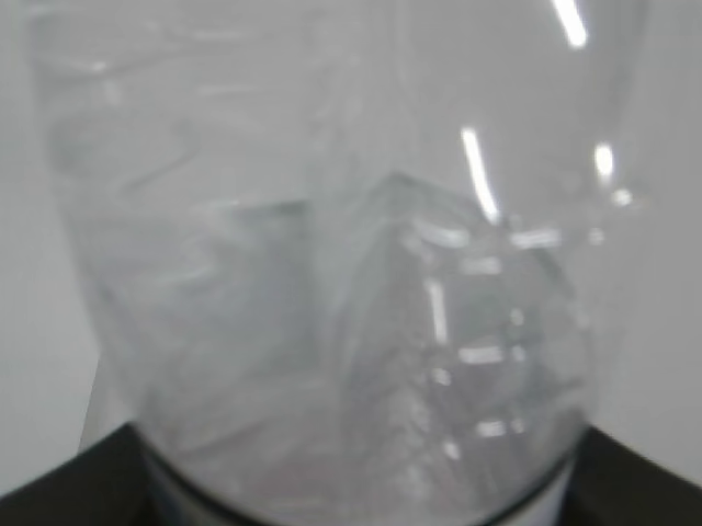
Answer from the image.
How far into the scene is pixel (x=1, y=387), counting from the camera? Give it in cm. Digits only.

34.1

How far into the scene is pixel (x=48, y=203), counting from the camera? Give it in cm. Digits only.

38.6

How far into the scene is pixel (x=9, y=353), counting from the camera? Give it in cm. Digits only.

34.7

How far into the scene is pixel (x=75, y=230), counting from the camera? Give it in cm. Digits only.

40.7

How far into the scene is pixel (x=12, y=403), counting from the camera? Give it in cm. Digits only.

35.0

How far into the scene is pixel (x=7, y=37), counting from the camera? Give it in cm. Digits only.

34.7

